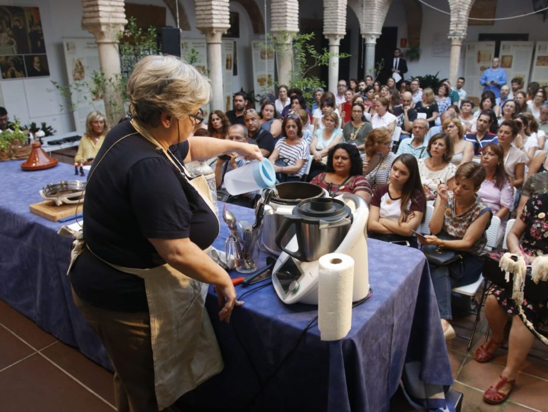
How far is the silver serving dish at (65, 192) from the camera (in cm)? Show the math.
Endpoints: (40, 195), (84, 190)
True size: about 28.6 cm
Size in pixels = sqrt((84 - 40)^2 + (195 - 190)^2) = 44 px
Focal length: about 450 px
Depth = focal length * true size / size in pixels = 450 * 28.6 / 44 = 292.5 cm
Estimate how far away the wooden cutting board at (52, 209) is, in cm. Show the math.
Endpoints: (29, 208), (82, 211)
True size: about 32.0 cm
Size in pixels = sqrt((82 - 29)^2 + (211 - 208)^2) = 53 px
Depth = focal length * true size / size in pixels = 450 * 32.0 / 53 = 271.7 cm
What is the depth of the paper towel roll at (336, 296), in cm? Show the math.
Endpoints: (337, 252), (334, 341)
True size: about 30.1 cm
Size in pixels = sqrt((337 - 334)^2 + (341 - 252)^2) = 89 px
Depth = focal length * true size / size in pixels = 450 * 30.1 / 89 = 152.2 cm
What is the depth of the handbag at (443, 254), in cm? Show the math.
Endpoints: (420, 249), (461, 257)
True size: about 28.7 cm
Size in pixels = sqrt((461 - 420)^2 + (257 - 249)^2) = 42 px
Depth = focal length * true size / size in pixels = 450 * 28.7 / 42 = 307.5 cm
